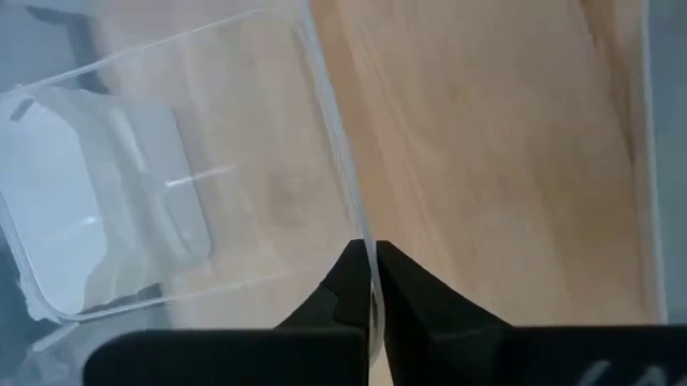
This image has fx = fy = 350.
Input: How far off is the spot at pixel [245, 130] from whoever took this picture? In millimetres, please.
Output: 325 millimetres
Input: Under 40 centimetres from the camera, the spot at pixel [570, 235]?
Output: Yes
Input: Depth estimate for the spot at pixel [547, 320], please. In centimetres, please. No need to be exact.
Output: 21 centimetres
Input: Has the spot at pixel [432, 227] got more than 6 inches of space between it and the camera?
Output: Yes
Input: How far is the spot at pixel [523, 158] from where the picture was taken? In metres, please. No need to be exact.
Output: 0.21 metres
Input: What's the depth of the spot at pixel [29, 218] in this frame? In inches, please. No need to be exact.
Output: 12 inches
